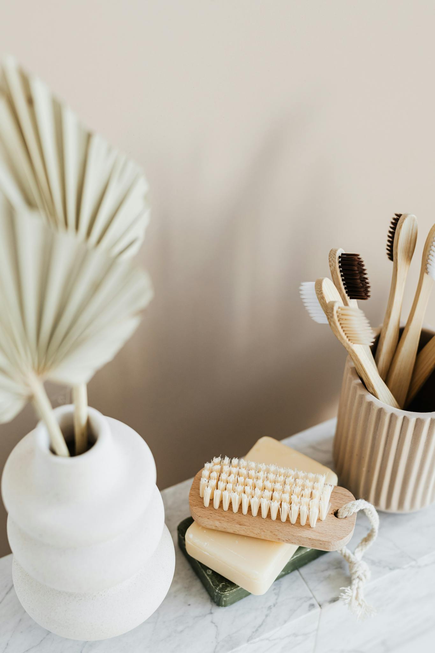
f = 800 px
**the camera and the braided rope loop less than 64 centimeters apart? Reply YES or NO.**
YES.

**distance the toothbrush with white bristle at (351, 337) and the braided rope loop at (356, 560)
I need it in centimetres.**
Approx. 15.1 centimeters.

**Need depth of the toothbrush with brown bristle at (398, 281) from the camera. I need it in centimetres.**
Approx. 49.2 centimeters.

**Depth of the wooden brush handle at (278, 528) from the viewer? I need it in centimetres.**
Approx. 45.4 centimeters.

